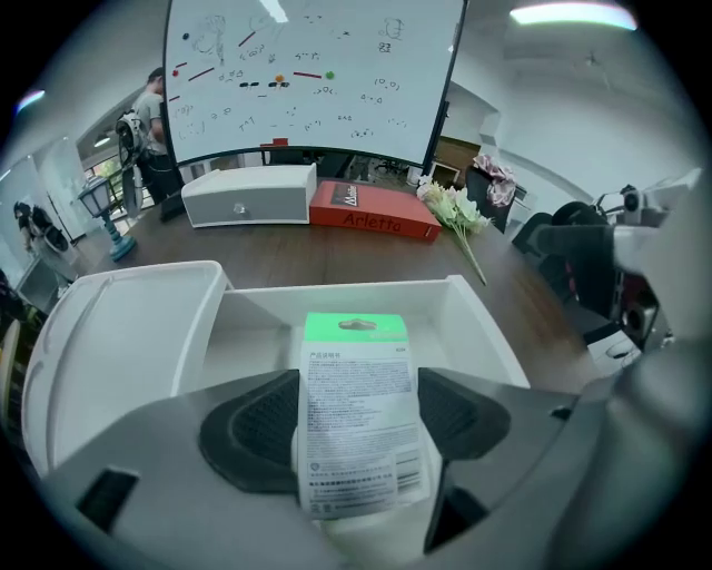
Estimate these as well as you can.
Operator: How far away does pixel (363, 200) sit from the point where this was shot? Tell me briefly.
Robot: Pixel (363, 200) sits about 0.316 m away.
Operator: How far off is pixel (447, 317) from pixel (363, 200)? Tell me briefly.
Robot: approx 0.276 m
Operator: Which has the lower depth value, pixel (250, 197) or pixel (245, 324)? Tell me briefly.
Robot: Pixel (245, 324), I think.
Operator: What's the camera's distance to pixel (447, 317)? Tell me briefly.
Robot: 0.148 m or so.
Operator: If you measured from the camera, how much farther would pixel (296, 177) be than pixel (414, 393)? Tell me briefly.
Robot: Around 0.162 m, I think.
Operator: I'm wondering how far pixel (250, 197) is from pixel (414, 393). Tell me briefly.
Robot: Roughly 0.336 m.
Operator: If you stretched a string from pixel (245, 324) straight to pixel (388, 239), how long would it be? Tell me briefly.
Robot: roughly 0.257 m
